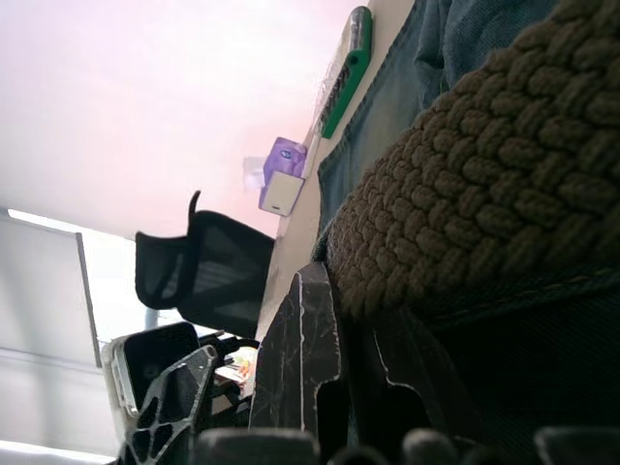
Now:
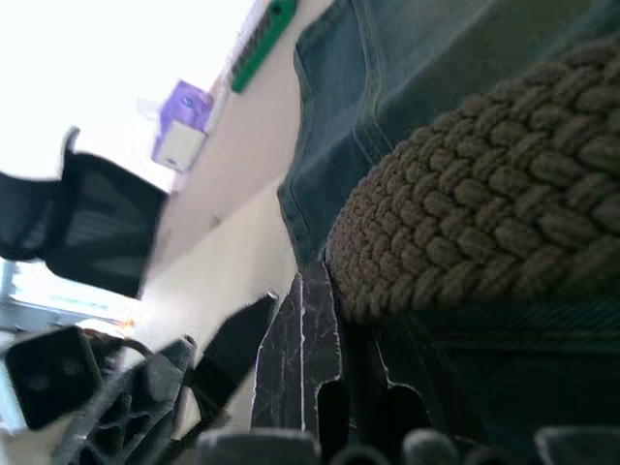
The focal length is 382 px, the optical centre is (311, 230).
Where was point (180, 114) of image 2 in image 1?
[280, 166]
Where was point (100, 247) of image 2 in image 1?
[221, 293]
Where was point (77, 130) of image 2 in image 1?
[198, 192]
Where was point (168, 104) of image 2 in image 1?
[269, 158]
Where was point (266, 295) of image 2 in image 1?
hidden
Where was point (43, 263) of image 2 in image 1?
[176, 310]
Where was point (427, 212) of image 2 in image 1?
on the gripper
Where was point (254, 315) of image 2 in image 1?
hidden
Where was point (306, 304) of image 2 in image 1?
on the gripper
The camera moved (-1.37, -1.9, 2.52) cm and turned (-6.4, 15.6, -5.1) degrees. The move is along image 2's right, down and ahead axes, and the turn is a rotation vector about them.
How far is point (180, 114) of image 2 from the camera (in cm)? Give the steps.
In image 1: (280, 166)
Lens distortion: small
Without the rotation = (280, 166) rotated by (6.4, -15.6, 5.1) degrees = (176, 108)
Shift in y = 108 - 114 = -6 px, too small to triangulate
Depth ~ 62.4 cm
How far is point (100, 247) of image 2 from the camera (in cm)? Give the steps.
In image 1: (221, 293)
Lens distortion: small
Without the rotation = (221, 293) rotated by (6.4, -15.6, 5.1) degrees = (98, 240)
Shift in y = 240 - 247 = -7 px, too small to triangulate
Depth ~ 106.9 cm
